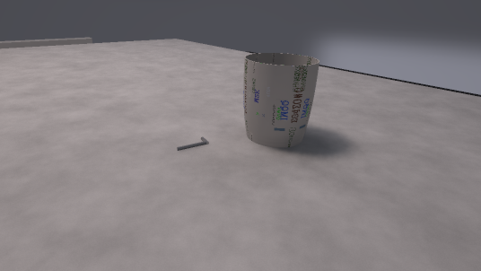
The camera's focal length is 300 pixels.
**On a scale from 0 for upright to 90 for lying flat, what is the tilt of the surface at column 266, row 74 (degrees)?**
0

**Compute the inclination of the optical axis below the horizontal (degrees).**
24

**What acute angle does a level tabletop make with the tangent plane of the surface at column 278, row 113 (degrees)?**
86

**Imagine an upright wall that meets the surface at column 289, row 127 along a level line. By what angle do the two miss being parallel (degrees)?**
7

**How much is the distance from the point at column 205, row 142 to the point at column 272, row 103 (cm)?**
10

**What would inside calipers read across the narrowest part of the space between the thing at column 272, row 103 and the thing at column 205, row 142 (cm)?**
6

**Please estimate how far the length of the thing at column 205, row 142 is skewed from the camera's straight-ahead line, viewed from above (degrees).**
56

